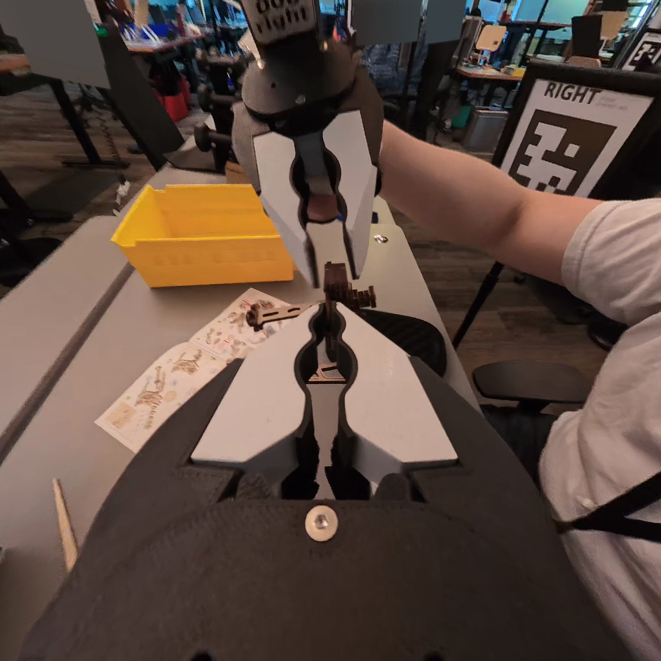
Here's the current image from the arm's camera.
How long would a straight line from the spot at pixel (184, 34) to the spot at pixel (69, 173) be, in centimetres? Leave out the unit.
309.6

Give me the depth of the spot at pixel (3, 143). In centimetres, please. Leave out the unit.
287.5

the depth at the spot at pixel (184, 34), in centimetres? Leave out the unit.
386.8

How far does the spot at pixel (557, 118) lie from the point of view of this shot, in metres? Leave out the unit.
0.531

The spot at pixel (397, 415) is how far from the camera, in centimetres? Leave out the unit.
7.5

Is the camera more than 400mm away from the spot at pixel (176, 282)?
Yes.

